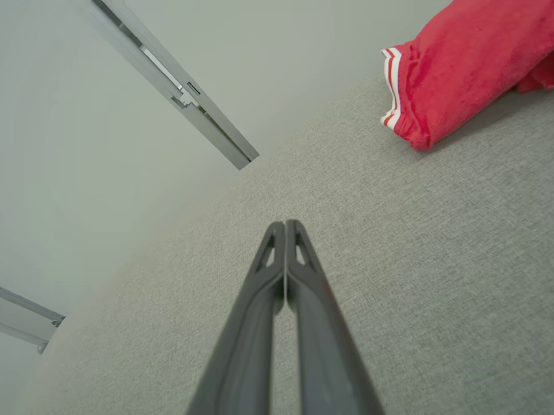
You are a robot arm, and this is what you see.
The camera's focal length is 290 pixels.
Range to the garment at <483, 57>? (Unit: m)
approximately 0.191 meters
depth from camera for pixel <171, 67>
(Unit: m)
approximately 0.647 meters
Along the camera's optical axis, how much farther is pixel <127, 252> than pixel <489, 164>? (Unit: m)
approximately 0.762 meters
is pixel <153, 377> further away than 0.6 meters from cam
no
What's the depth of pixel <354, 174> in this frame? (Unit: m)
approximately 0.266 meters
